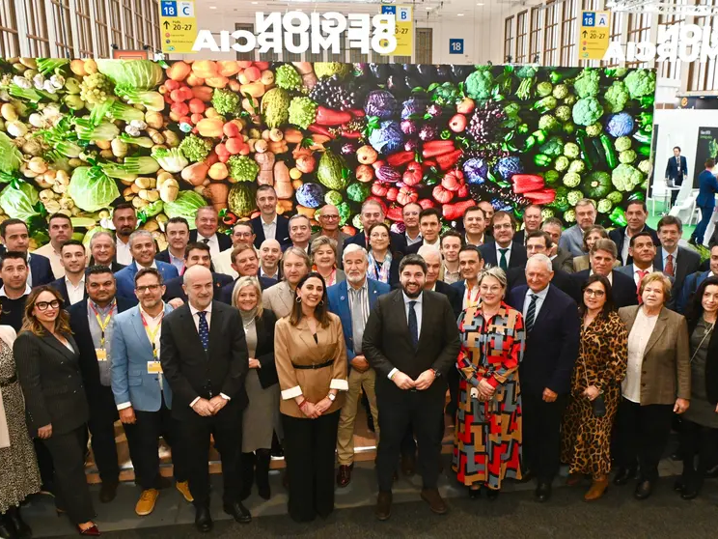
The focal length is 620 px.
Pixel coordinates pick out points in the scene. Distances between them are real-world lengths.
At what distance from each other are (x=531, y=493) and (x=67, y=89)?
5294 millimetres

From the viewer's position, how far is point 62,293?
4157mm

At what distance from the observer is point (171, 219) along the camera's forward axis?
16.3ft

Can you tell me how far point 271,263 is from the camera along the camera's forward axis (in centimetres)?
454

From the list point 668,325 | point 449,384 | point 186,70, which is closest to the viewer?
point 668,325

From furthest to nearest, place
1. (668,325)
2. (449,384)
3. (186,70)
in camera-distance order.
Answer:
(186,70) > (449,384) > (668,325)

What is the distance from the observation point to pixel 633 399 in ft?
12.2

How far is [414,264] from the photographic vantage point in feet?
11.8

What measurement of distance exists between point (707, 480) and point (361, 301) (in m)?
2.64

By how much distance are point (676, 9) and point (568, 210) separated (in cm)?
1169

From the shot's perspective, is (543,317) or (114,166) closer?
(543,317)

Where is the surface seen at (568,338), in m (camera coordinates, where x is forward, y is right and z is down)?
(3.60, 1.24, 0.41)

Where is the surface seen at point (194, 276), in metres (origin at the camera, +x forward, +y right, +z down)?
(3.46, -0.90, 0.04)

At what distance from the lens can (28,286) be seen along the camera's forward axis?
4509 mm

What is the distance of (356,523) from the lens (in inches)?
148

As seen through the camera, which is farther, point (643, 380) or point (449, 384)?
point (449, 384)

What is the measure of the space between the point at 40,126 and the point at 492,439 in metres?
4.95

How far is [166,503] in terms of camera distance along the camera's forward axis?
13.2ft

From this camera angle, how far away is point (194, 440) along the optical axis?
11.8ft

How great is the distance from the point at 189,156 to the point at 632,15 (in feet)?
77.9

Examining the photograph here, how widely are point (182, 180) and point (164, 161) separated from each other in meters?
0.24

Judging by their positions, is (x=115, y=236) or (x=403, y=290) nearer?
(x=403, y=290)

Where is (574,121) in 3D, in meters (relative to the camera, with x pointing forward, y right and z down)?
(6.35, 2.25, -1.54)
